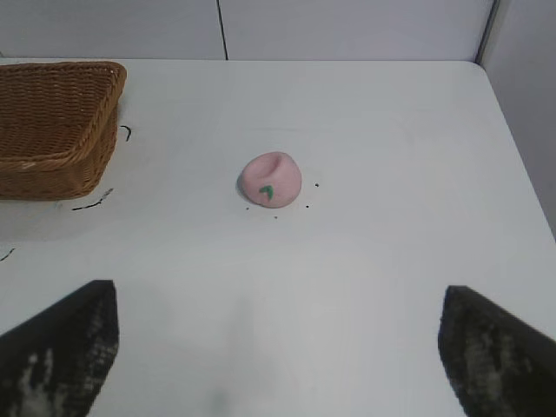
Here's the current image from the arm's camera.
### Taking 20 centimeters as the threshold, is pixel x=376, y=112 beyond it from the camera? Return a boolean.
true

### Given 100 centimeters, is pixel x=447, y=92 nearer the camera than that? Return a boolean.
true

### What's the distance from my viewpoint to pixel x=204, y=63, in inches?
The depth is 27.4 inches.

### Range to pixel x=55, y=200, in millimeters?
That's 496 millimeters.

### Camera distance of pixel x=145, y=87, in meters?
0.653 meters or so.

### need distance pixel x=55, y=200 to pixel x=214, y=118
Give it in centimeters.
My estimate is 21.8 centimeters.

